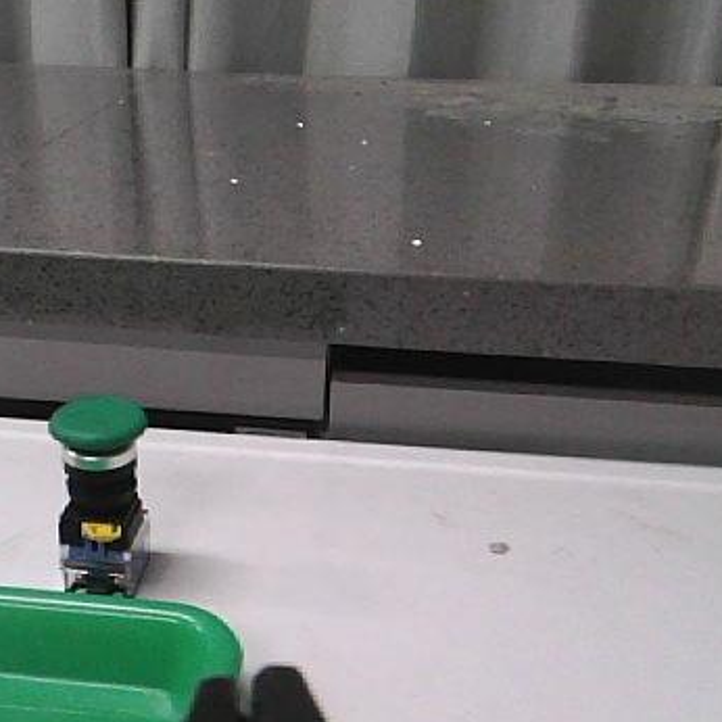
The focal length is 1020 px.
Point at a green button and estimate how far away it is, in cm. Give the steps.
Pixel: (105, 422)
Edge pixels: (50, 429), (144, 420)
Span in the image = √((144 - 50)² + (429 - 420)²) = 94 px
Real span ≈ 3.6 cm
Distance = focal length × real span / span in the image = 1020 × 3.6 / 94 = 39.1 cm
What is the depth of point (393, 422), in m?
0.55
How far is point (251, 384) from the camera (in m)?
0.55
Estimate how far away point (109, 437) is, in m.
0.39
